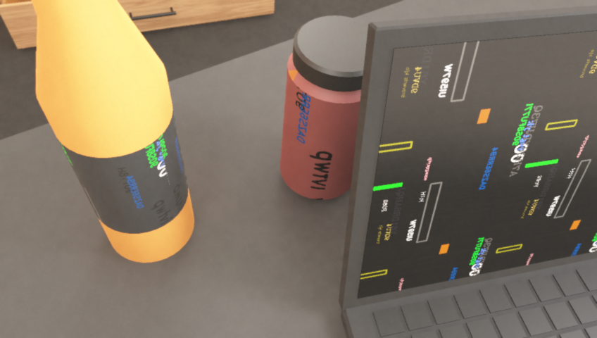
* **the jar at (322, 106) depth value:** 274 mm
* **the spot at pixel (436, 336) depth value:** 287 mm
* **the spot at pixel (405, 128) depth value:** 217 mm
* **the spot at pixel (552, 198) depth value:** 276 mm
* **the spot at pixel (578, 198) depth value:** 283 mm
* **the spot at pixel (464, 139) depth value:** 230 mm
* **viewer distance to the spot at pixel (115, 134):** 214 mm
